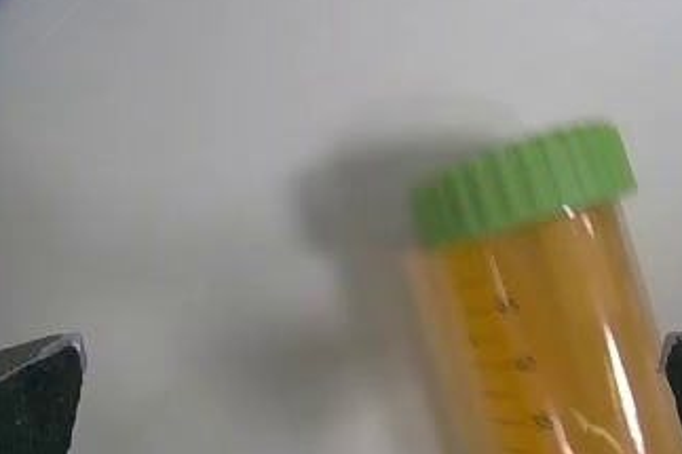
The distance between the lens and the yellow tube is 12.4 cm.
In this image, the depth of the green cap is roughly 12.2 cm.
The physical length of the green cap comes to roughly 3.3 cm.
